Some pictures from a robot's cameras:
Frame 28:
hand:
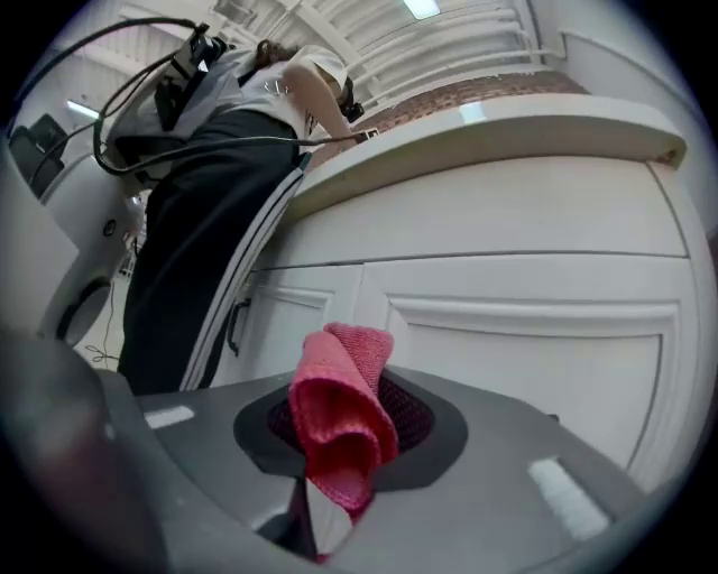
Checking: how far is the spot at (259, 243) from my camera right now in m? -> 0.216 m
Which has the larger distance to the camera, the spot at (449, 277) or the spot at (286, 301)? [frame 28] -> the spot at (286, 301)
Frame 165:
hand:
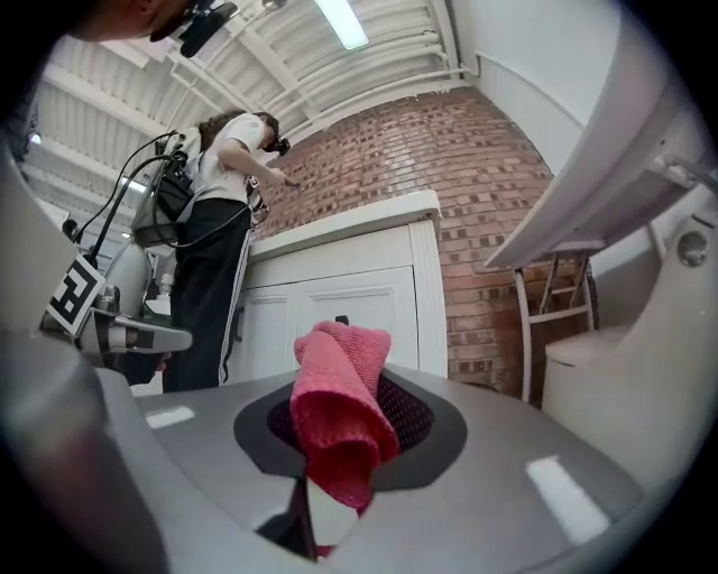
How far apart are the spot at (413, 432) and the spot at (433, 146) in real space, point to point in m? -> 1.403 m
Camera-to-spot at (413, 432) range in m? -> 0.062 m
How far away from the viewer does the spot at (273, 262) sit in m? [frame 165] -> 0.512 m
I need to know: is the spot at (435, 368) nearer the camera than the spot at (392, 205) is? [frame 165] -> yes
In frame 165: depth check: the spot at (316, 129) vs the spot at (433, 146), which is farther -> the spot at (316, 129)
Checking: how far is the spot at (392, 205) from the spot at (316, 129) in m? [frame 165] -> 1.910 m
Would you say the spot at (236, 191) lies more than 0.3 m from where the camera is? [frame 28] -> no
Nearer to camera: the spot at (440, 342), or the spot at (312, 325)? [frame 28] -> the spot at (440, 342)
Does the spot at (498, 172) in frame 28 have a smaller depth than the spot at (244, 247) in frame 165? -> yes
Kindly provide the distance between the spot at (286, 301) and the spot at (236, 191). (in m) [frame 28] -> 0.163 m
